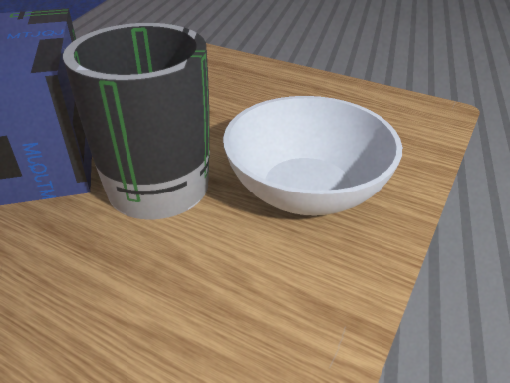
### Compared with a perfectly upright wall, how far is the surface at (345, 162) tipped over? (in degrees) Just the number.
52

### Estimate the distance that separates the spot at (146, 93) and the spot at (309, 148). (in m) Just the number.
0.123

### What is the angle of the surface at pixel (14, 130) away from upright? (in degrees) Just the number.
0

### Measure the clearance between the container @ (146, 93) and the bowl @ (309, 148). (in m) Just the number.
0.008

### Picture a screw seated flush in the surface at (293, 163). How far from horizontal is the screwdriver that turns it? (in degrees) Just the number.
88

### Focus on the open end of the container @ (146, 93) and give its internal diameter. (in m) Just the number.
0.058

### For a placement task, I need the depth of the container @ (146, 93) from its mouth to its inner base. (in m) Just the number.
0.077

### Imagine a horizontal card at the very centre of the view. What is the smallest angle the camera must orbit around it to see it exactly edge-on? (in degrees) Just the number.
39

